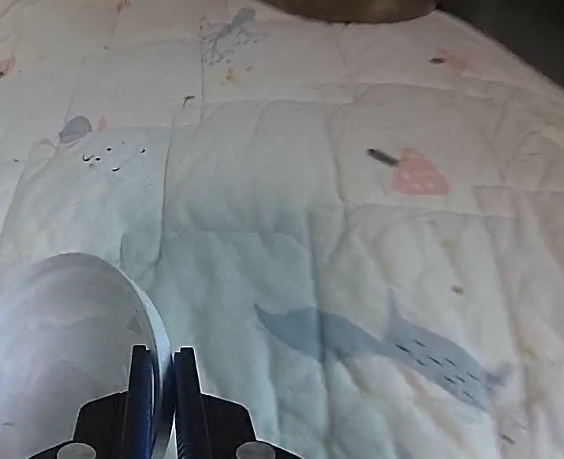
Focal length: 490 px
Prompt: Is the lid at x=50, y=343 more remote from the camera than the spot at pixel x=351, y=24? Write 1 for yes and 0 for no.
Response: 0

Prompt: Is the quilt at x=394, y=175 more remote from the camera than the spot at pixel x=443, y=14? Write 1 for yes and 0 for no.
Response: 0

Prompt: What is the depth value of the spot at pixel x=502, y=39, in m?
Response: 0.283m.

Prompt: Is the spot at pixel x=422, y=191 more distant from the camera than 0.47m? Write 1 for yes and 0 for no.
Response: 0

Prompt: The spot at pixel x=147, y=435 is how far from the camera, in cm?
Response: 8.4cm.

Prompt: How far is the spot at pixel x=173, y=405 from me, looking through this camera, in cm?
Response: 10.8cm.

